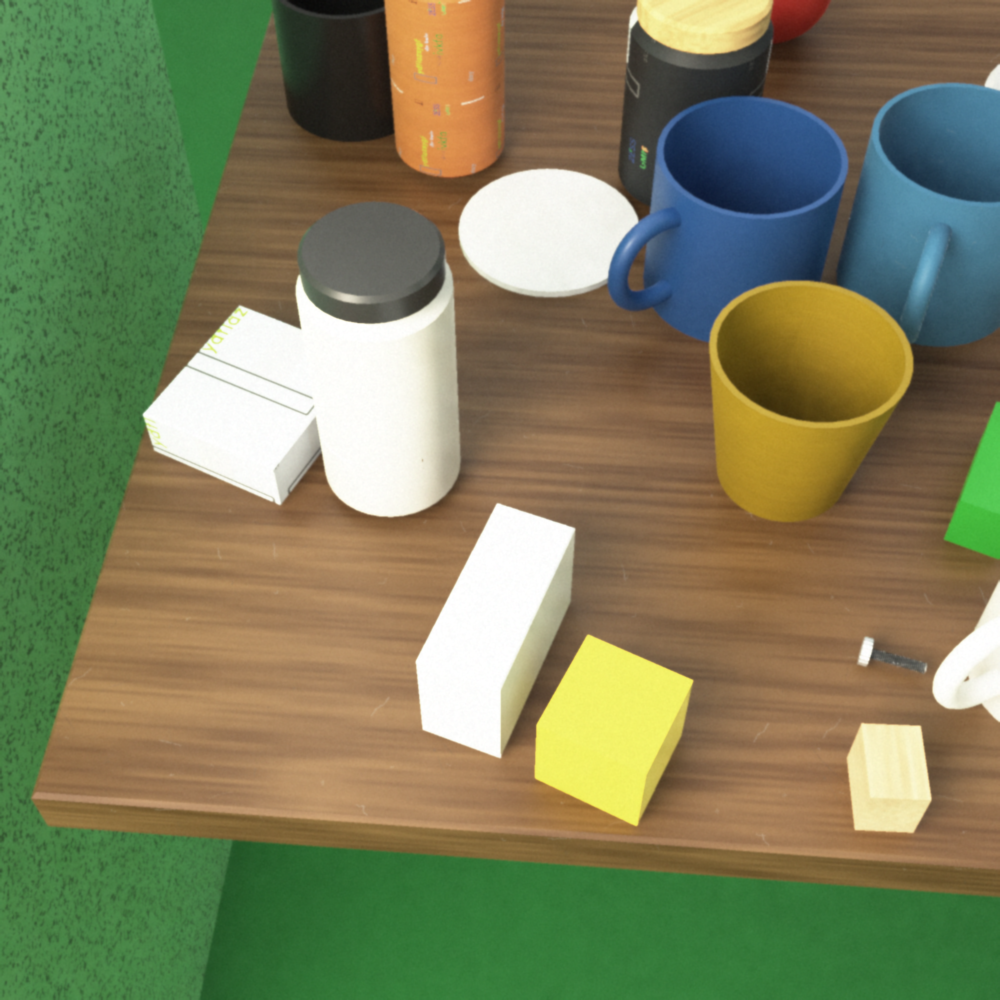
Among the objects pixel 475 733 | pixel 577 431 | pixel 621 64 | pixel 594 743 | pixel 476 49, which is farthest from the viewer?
pixel 621 64

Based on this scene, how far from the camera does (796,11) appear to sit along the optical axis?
80.9cm

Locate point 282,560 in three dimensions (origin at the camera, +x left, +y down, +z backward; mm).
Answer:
(97, 27, -619)

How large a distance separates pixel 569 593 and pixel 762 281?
185mm

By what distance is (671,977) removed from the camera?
1278 mm

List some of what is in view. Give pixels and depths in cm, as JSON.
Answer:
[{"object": "cube", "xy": [611, 729], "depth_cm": 51.8}, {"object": "box", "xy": [243, 408], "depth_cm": 63.7}]

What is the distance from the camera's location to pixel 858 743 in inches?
21.29

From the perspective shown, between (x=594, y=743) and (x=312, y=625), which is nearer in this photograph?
(x=594, y=743)

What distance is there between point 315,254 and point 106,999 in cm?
67.7

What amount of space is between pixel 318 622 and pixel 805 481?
21.8 cm

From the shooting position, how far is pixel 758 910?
1.32 m

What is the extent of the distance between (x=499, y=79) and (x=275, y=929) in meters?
0.87

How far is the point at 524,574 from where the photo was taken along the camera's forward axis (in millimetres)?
547

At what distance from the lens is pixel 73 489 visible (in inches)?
34.15

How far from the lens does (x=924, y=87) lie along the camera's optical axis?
678 mm

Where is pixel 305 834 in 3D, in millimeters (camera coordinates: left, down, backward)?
(78, 134, -559)

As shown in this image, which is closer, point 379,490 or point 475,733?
point 475,733

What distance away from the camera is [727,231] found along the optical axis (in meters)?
0.64
